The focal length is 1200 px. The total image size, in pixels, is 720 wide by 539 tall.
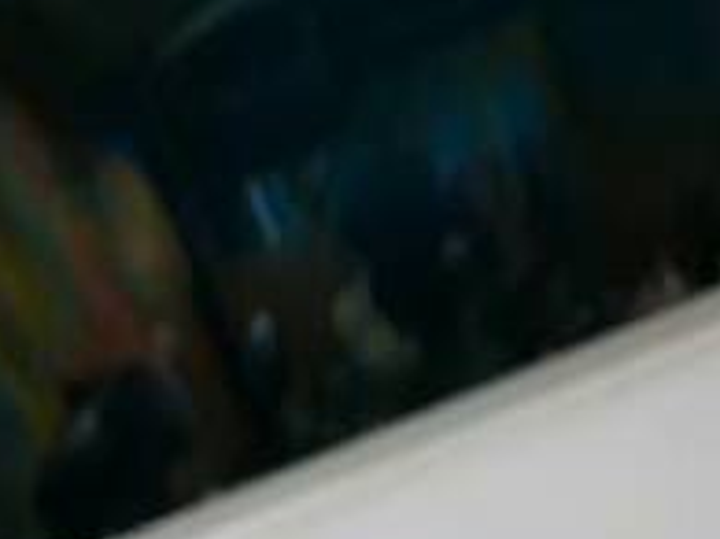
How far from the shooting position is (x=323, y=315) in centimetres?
89.9

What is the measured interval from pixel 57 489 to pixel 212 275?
8.08 inches

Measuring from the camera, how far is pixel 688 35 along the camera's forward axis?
875mm

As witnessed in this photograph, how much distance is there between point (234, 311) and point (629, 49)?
0.35 m

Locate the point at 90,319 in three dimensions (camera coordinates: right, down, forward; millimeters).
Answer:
(-206, 39, 917)

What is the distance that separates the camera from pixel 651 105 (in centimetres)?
87.7

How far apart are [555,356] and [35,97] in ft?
1.44

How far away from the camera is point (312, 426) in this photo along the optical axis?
2.941 ft

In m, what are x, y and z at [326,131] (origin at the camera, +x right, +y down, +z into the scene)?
(-0.025, -0.101, 0.901)

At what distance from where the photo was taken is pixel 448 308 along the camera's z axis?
0.89 metres

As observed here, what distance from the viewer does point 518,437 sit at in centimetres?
84.2

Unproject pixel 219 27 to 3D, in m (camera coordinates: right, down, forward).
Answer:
(-0.105, -0.178, 0.909)

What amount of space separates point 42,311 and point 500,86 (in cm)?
38.5

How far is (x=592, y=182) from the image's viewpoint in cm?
88.0

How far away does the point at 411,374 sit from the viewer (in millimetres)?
890

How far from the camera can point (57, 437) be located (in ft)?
3.00
